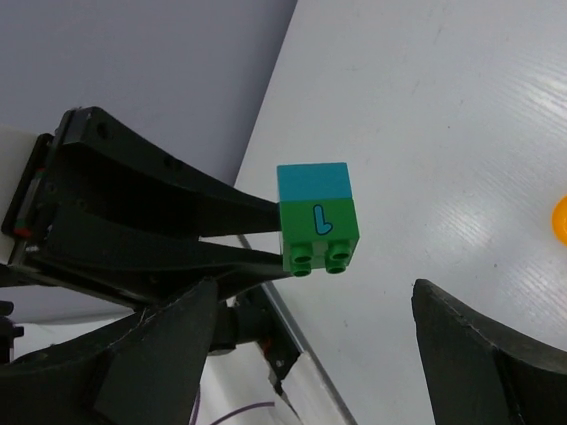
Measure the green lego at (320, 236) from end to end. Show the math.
True size ≈ 3.1 cm
Edges: (282, 240), (358, 234)
Size in pixels = √((358 - 282)² + (240 - 234)²) = 76 px
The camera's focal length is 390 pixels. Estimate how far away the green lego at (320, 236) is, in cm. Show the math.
Depth = focal length × true size / size in pixels = 390 × 3.1 / 76 = 15.9 cm
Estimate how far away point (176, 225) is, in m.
0.227
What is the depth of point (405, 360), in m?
0.443
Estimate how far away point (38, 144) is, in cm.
17.2
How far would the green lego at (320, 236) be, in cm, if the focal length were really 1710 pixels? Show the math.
Depth = focal length × true size / size in pixels = 1710 × 3.1 / 76 = 69.8 cm
